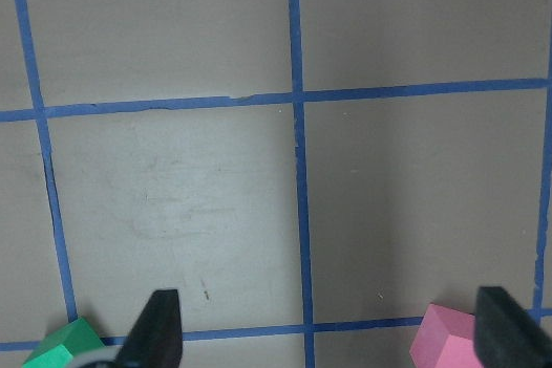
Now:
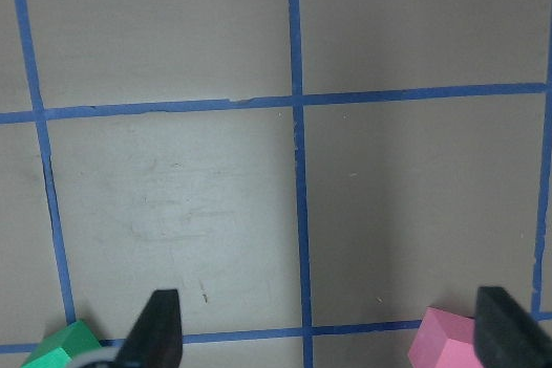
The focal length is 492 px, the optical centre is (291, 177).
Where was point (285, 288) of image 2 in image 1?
[287, 286]
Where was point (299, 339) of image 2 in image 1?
[300, 336]
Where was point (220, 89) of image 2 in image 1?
[221, 86]
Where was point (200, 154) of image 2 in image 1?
[201, 151]
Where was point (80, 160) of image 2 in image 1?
[80, 158]
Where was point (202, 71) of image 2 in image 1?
[202, 68]
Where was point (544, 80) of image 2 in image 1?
[545, 75]
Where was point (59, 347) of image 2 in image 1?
[60, 345]
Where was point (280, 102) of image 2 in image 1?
[281, 99]
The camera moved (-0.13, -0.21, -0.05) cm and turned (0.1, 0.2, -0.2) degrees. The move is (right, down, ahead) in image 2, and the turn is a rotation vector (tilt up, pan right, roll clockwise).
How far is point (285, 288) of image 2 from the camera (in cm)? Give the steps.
Same point in image 1: (287, 286)
Lens distortion: small
Without the rotation = (287, 286) rotated by (-0.1, -0.2, 0.2) degrees = (285, 287)
Disparity in y = 287 - 288 = -1 px, too small to triangulate
Depth: about 50.0 cm
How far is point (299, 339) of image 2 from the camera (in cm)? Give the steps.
Same point in image 1: (300, 336)
Lens distortion: small
Without the rotation = (300, 336) rotated by (-0.1, -0.2, 0.2) degrees = (298, 337)
Disparity in y = 337 - 339 = -2 px, too small to triangulate
Depth: about 51.2 cm
